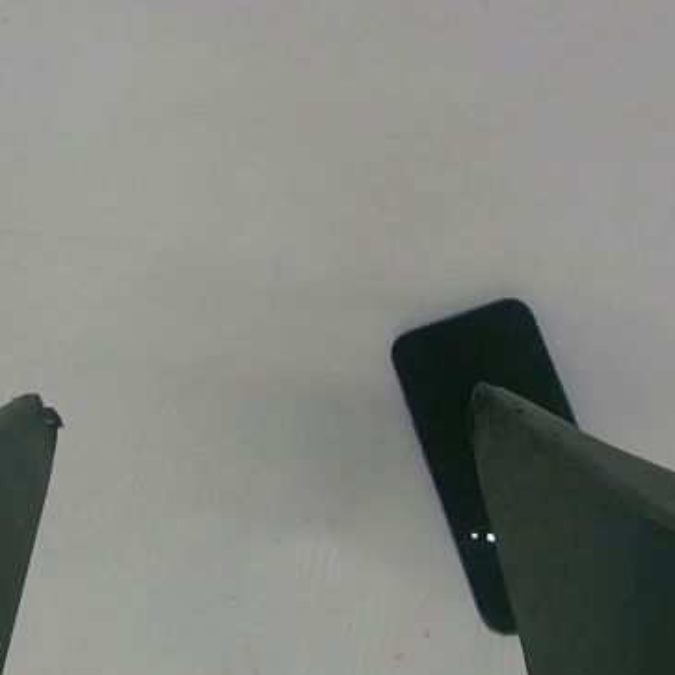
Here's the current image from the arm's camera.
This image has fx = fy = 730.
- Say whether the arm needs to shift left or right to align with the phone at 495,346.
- To reach the phone at 495,346, the hand has to go right.
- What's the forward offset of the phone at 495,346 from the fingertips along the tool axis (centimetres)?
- Along the tool axis, the phone at 495,346 sits beyond the tool tip by 13 cm.
